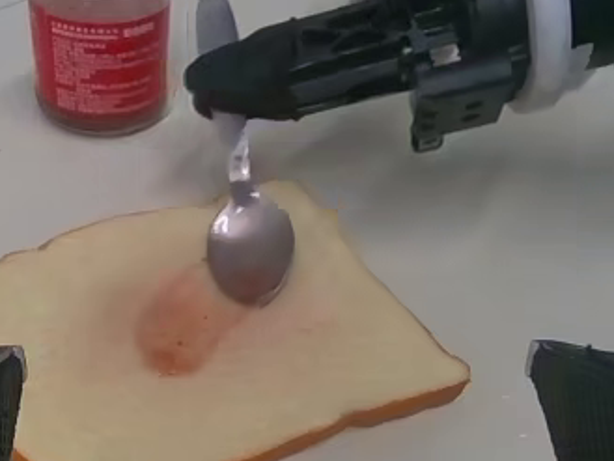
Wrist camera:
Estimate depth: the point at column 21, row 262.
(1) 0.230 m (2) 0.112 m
1
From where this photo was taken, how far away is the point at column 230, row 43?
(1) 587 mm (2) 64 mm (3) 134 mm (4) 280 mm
4
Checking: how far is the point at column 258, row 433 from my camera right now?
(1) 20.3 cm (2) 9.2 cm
1
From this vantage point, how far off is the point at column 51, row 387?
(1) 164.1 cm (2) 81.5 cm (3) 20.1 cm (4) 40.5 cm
3
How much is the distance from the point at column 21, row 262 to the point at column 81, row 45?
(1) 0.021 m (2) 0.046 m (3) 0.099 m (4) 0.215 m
3
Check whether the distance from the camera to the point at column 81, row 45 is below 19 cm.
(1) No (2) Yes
1
